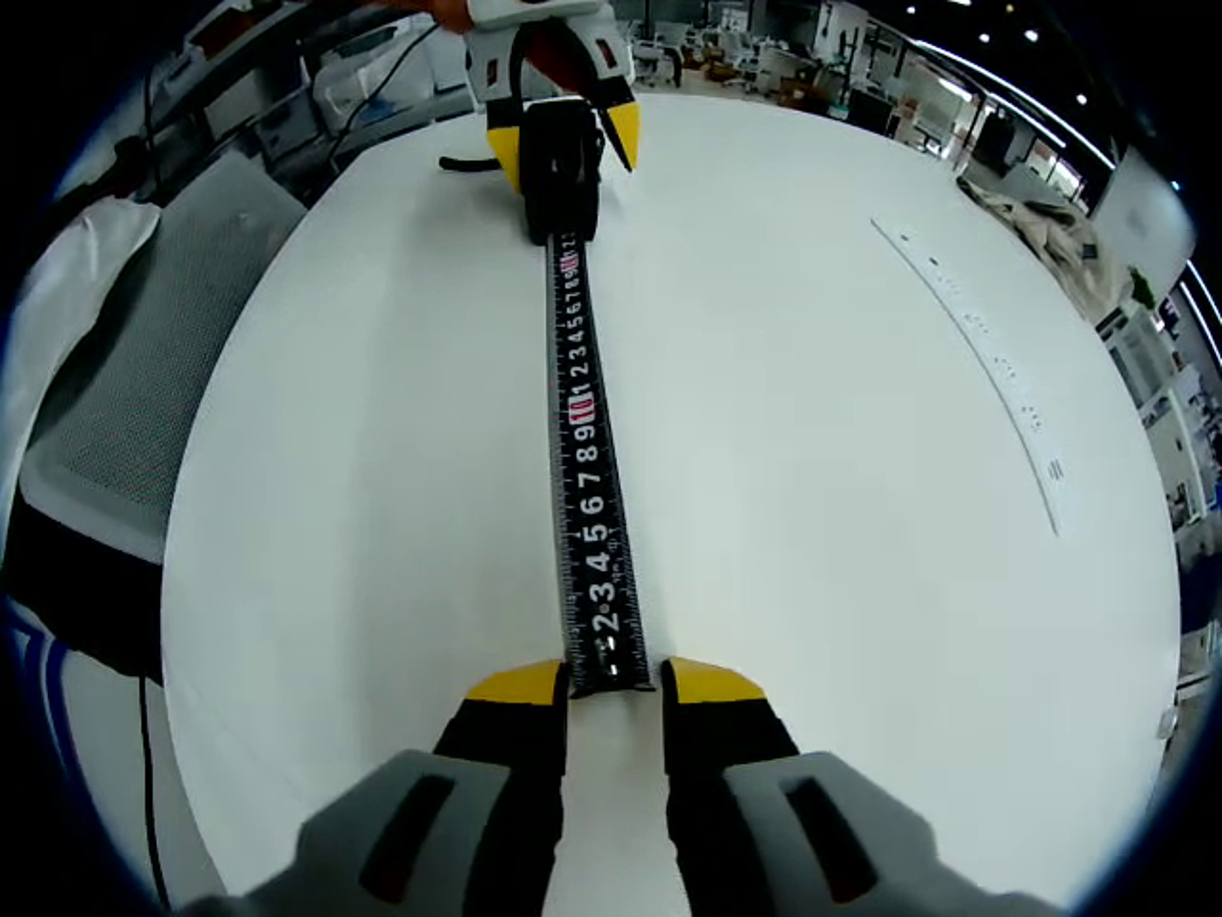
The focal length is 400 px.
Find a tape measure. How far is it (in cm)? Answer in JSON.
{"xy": [604, 639], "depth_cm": 11.6}
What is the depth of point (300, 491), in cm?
15.2
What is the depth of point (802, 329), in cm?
19.1
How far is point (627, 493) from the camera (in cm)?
15.3
